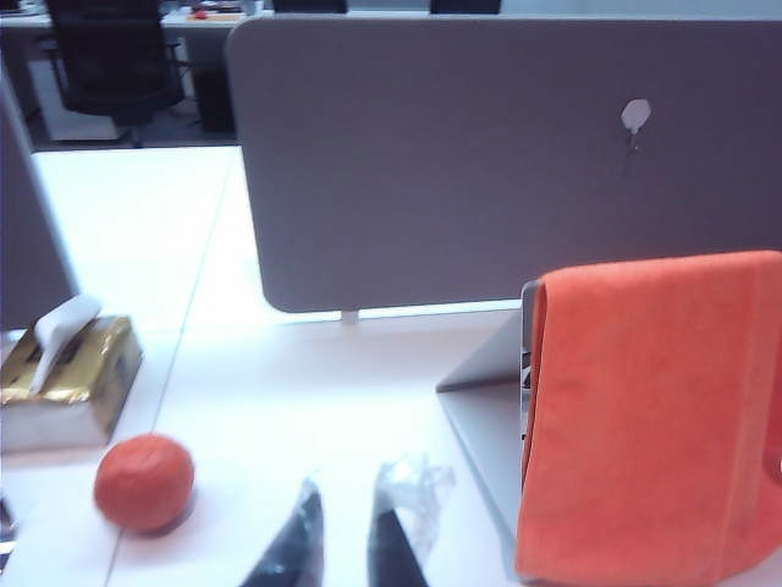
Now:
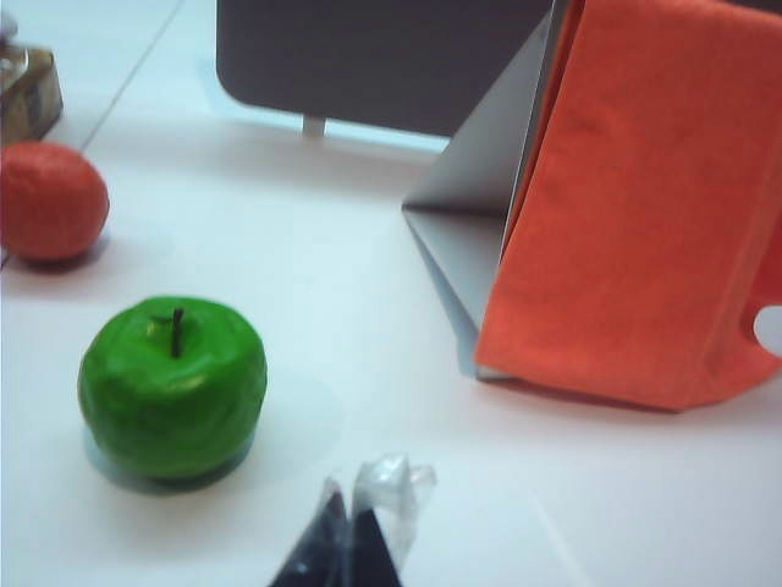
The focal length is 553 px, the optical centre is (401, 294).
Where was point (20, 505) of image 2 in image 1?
out of view
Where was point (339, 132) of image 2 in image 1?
[371, 314]
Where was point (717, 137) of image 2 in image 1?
[691, 362]
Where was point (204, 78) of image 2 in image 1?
[252, 281]
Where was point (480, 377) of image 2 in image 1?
[524, 582]
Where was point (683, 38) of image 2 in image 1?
[639, 301]
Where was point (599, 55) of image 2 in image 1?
[568, 331]
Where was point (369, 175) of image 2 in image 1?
[403, 359]
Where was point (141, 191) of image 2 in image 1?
[216, 431]
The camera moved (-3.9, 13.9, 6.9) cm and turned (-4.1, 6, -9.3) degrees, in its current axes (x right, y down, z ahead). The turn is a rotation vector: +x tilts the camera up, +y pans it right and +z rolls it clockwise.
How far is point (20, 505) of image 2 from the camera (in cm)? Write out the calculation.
Match in image 1: out of view, so can't triangulate
Estimated depth ≈ 23.9 cm
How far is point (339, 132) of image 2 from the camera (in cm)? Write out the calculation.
Match in image 1: (371, 314)
Lens distortion: small
Corrected for the turn = (371, 314) rotated by (4.1, -6, 9.3) degrees = (313, 265)
Parallax in y = 265 − 132 = 133 px
Pixels from centre = 265 − 294 = -29 px
Depth = (focal length × move down − pixels from centre × move ahead) / parallax = (553 × 13.9 − (-29) × 6.9) / 133 = (7686.7 − (-200.1)) / 133 = 7886.8 / 133 = 59.3 cm
